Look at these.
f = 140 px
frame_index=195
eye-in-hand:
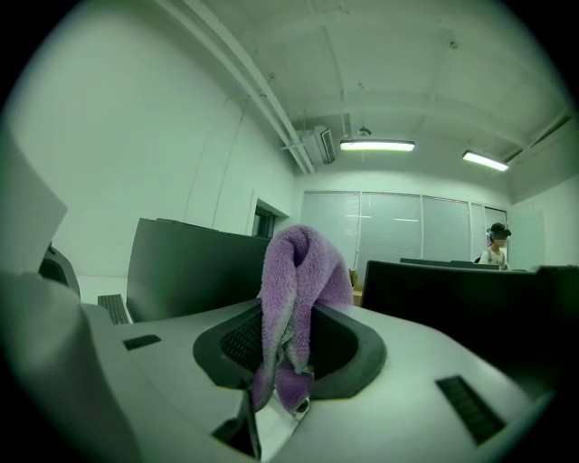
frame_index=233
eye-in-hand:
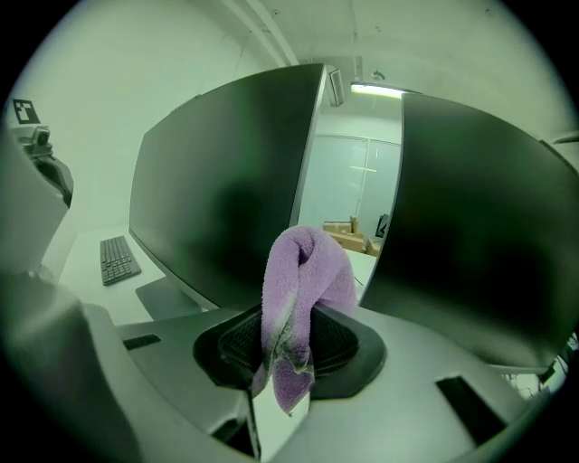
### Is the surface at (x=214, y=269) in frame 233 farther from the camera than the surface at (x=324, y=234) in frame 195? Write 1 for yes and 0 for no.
0

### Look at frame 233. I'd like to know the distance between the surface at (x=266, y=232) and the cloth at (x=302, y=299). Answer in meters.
0.06 metres

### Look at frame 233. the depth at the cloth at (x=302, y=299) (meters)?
0.08 metres

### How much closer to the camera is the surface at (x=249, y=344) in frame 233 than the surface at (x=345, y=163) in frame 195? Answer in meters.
2.55 metres

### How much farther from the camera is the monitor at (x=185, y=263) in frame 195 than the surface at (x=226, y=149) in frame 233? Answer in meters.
0.04 metres

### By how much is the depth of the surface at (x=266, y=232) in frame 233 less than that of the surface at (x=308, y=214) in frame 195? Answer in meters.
2.67 metres

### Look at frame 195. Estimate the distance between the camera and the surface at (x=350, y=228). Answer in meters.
2.42 metres

